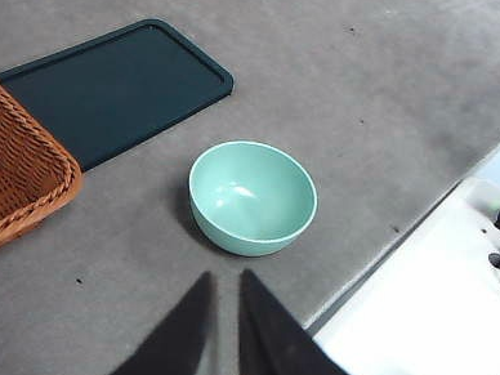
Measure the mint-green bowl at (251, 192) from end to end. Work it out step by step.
Actual span ~ 11.9 cm
Opposite edges: (191, 198), (316, 198)
Apparent span = 316 - 191 = 125 px
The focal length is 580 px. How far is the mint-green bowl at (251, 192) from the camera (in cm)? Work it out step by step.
Distance = focal length * actual span / apparent span = 580 * 11.9 / 125 = 55.2 cm
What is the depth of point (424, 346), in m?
0.520
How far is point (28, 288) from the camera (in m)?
0.488
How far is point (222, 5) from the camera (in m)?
0.841
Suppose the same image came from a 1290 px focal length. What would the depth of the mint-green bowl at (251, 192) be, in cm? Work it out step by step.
Distance = focal length * actual span / apparent span = 1290 * 11.9 / 125 = 122.8 cm
